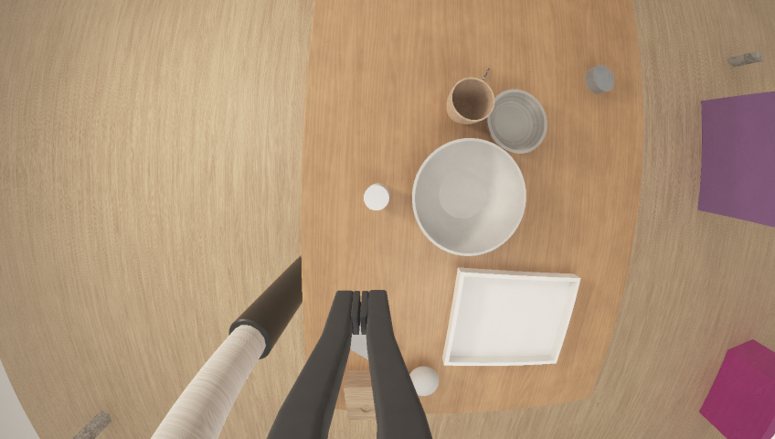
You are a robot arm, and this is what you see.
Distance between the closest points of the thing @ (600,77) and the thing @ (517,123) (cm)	12.8 centimeters
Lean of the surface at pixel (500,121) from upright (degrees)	90°
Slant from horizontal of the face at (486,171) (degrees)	37°
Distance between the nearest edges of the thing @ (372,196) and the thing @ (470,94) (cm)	14.1 centimeters
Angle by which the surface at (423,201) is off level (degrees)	49°
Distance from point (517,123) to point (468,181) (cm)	12.8 centimeters
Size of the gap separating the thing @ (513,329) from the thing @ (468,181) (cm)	4.3 centimeters
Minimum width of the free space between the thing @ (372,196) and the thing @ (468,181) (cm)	3.3 centimeters
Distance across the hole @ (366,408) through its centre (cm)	2.0 centimeters
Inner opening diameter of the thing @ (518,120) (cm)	9.2 centimeters
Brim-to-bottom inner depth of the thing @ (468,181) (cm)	5.9 centimeters
